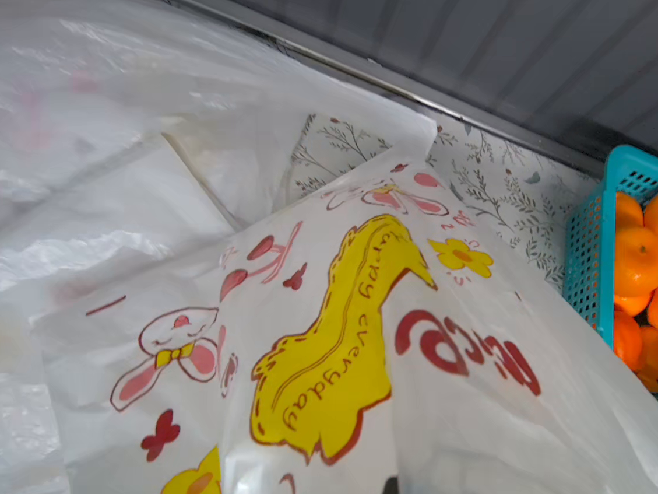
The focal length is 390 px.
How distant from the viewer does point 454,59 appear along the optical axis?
0.46 m

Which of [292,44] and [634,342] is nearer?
[634,342]

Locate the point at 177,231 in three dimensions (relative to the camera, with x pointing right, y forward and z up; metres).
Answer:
(-0.128, 0.380, 0.011)

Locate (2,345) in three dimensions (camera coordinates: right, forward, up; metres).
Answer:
(-0.244, 0.350, -0.073)

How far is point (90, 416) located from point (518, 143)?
0.51 m

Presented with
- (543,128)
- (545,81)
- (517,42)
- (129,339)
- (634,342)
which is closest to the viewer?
(129,339)

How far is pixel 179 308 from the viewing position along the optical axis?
0.32 meters

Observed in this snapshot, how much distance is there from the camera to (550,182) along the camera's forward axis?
0.48 meters

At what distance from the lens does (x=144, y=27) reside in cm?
40.5

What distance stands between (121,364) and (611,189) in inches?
18.18

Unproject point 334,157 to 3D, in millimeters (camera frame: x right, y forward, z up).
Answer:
(11, 437, 89)

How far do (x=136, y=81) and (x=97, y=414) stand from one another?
27.1 cm

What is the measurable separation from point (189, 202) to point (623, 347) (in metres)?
0.45

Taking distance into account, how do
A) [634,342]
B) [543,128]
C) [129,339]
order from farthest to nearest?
[543,128] → [634,342] → [129,339]

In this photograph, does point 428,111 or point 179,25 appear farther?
point 428,111

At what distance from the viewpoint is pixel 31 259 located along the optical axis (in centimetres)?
36.6

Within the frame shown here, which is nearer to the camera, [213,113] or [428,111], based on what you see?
[213,113]

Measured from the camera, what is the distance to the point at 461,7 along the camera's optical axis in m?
0.40

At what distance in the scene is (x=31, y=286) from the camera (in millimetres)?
362

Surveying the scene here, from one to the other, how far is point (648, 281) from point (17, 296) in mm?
572

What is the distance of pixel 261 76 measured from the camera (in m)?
0.42

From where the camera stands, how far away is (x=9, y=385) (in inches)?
13.52

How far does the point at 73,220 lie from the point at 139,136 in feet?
0.28
